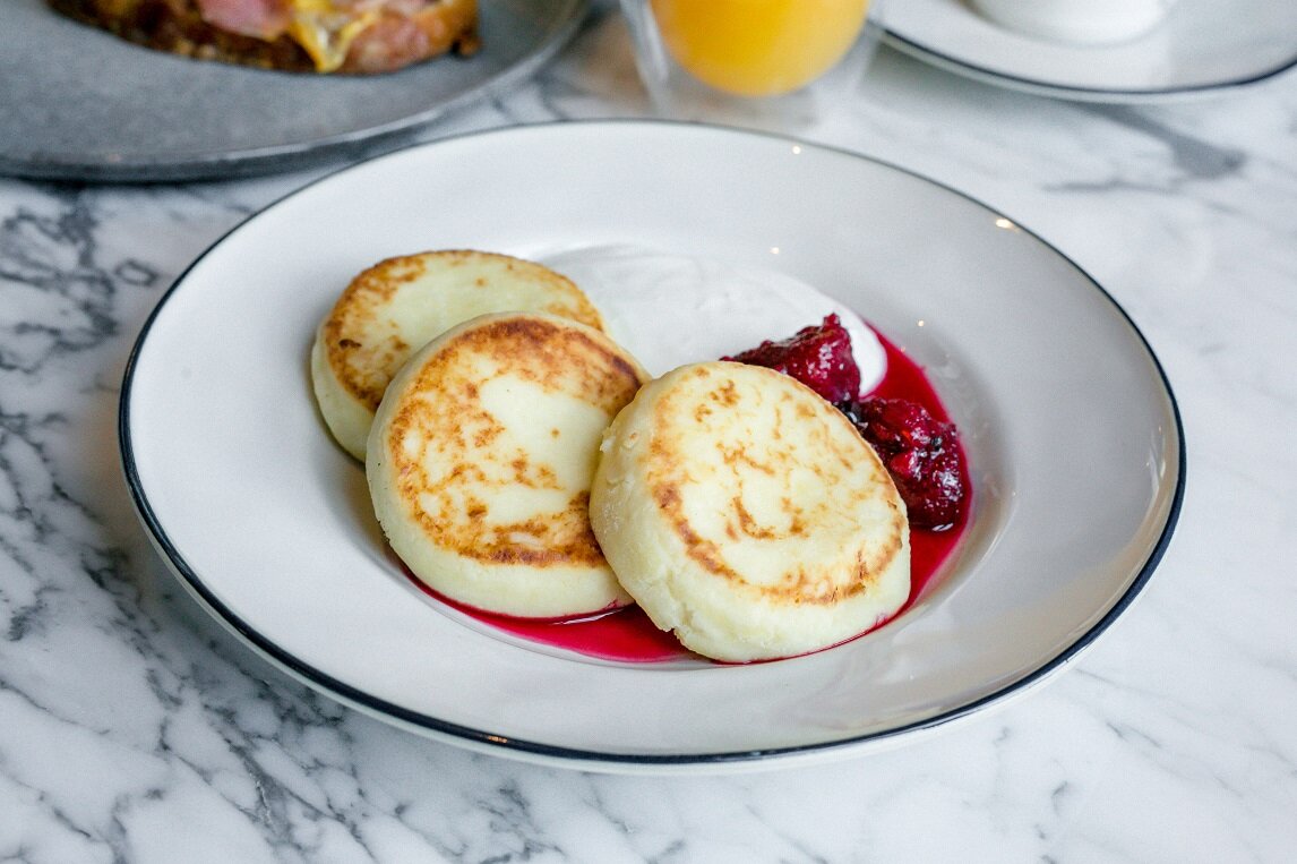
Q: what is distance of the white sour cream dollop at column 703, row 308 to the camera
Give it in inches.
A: 22 inches
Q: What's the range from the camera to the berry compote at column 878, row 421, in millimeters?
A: 520 millimeters
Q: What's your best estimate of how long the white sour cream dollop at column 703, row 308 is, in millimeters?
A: 101 millimeters
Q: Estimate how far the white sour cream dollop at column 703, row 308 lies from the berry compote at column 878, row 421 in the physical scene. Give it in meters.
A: 0.07 meters
